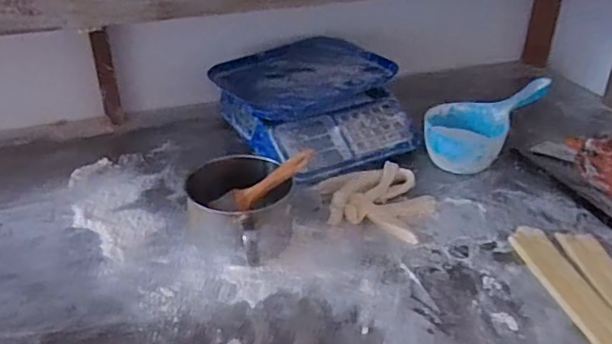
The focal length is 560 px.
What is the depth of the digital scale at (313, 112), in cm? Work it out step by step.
Endpoints: (221, 115), (398, 64)
Real span ≈ 33.2 cm
Apparent span = sqrt((398 - 221)^2 + (115 - 64)^2) = 184 px
Distance = focal length * real span / apparent span = 560 * 33.2 / 184 = 101.0 cm
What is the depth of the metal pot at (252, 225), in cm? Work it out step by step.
Endpoints: (239, 154), (239, 264)
Real span ≈ 14.7 cm
Apparent span = 264 - 154 = 110 px
Distance = focal length * real span / apparent span = 560 * 14.7 / 110 = 74.8 cm
